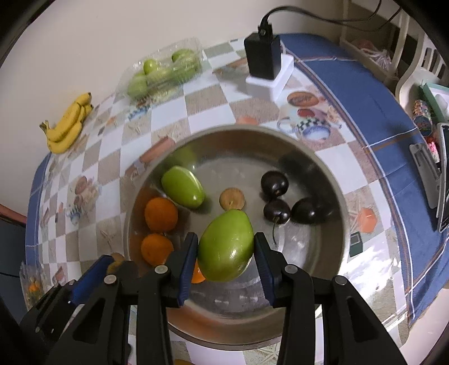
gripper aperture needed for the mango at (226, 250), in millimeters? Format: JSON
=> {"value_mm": 36}
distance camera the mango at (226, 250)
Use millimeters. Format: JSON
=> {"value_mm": 103}
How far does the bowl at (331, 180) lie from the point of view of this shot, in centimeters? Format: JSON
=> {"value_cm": 14.1}
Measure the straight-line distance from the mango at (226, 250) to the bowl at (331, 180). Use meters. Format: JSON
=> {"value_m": 0.118}
